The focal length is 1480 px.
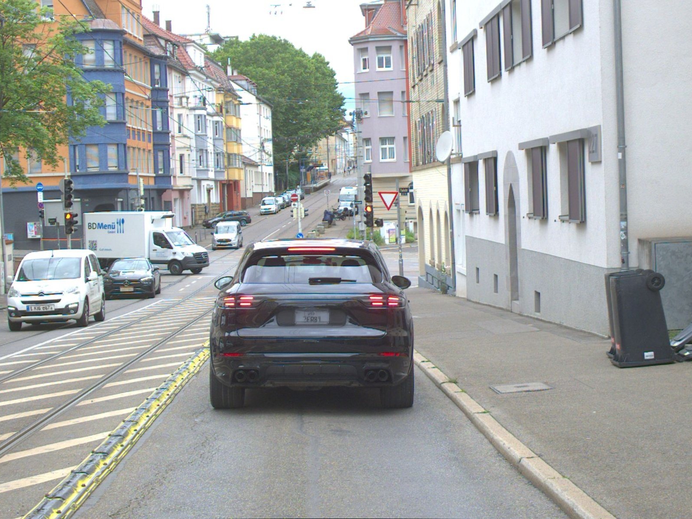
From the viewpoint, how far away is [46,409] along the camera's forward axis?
50.4 ft

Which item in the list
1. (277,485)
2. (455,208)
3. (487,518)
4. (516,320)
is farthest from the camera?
(455,208)

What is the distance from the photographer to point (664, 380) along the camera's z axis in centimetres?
1526

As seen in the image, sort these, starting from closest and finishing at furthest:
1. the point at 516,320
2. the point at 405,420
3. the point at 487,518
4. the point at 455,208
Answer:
the point at 487,518 < the point at 405,420 < the point at 516,320 < the point at 455,208

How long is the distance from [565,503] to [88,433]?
559 centimetres

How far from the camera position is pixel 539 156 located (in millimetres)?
27519

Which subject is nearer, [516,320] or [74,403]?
[74,403]

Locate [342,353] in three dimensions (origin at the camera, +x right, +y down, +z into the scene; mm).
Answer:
(-28, 842, 13347)

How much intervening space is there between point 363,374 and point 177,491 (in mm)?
3942

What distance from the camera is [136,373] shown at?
19914 millimetres

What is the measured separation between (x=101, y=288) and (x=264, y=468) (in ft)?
77.9

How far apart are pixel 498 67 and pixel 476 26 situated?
400 cm

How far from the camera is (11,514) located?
9.07 metres

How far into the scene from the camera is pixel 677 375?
15728mm

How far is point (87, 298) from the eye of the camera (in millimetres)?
33204

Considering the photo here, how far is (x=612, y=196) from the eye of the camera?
20.9 metres

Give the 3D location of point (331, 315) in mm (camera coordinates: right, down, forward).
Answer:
(-129, 500, 13328)

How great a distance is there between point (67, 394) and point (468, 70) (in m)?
25.2

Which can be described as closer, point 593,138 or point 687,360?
point 687,360

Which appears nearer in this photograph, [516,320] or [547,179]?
[547,179]

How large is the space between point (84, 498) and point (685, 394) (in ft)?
22.1

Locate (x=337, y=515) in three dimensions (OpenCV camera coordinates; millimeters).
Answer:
(-51, 1512, 8814)

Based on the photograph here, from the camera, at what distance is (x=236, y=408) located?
551 inches
